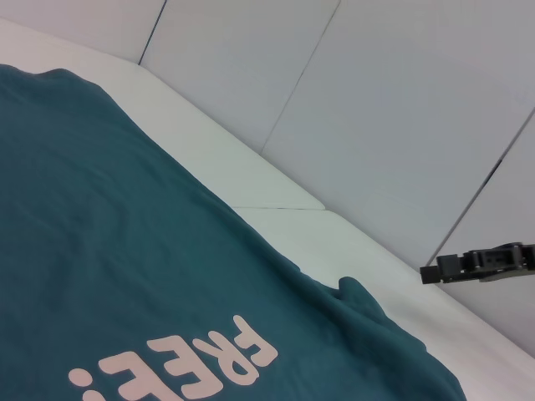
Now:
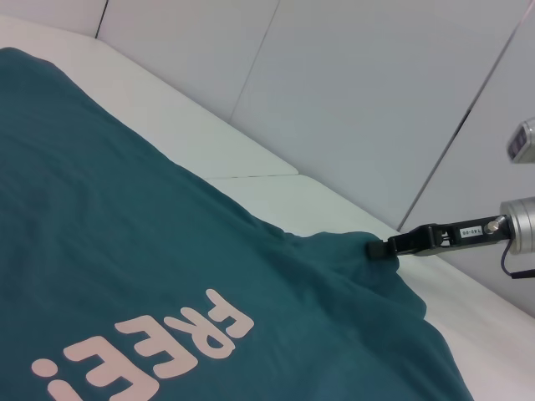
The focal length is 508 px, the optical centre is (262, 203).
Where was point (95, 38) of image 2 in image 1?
[138, 64]
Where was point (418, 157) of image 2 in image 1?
[446, 202]
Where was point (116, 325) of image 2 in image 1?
[148, 342]
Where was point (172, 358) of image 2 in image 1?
[199, 380]
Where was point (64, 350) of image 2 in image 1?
[99, 362]
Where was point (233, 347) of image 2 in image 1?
[257, 375]
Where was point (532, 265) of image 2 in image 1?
out of view
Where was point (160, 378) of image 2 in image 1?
[187, 399]
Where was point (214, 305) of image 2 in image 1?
[240, 331]
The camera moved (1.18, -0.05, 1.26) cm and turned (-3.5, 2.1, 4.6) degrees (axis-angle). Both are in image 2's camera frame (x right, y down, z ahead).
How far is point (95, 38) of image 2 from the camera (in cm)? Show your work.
In image 1: (138, 64)
Lens distortion: small
With the camera's turn undone = (138, 64) rotated by (3.5, -2.1, -4.6) degrees = (103, 40)
Disparity in x = 103 - 95 = 8 px, too small to triangulate
Depth by eye ~ 111.0 cm
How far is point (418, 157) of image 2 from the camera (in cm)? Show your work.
In image 1: (446, 202)
Lens distortion: small
With the camera's turn undone = (446, 202) rotated by (3.5, -2.1, -4.6) degrees = (424, 157)
Disparity in x = 424 - 418 = 6 px, too small to triangulate
Depth by eye ~ 79.3 cm
